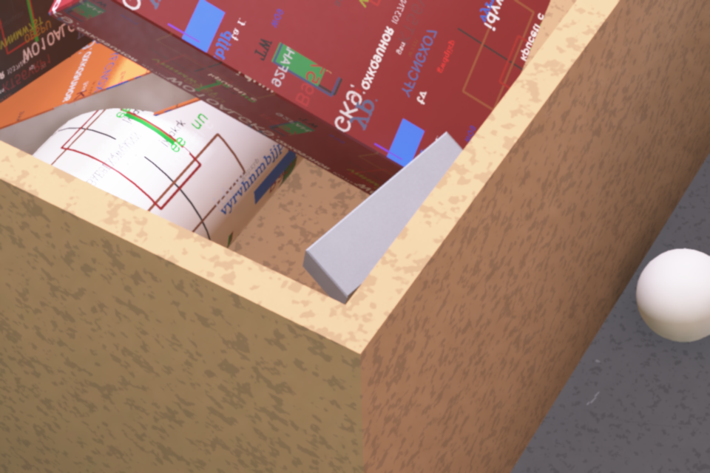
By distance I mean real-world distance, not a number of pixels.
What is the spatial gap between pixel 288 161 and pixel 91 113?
0.091m

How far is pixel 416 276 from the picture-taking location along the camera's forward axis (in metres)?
0.415

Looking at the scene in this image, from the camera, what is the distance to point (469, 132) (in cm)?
59.3

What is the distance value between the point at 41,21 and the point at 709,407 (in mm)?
321

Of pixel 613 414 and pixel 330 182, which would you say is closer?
pixel 613 414

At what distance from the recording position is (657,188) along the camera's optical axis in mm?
659

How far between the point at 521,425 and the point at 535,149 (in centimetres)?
17.6

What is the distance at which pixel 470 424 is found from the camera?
1.753 feet

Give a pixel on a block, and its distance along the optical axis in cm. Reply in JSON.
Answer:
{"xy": [376, 223], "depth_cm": 54.7}

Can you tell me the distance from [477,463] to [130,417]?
136 millimetres

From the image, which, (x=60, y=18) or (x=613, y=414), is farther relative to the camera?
(x=613, y=414)

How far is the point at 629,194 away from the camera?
61.4cm

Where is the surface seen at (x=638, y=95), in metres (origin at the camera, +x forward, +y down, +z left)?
(0.559, -0.051, -0.103)

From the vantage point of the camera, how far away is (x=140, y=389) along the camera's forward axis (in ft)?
1.603

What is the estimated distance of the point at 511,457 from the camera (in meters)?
0.618

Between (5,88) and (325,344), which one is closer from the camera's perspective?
(325,344)

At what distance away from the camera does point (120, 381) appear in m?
0.493

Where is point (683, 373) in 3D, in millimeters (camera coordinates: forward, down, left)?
(657, 59, -140)
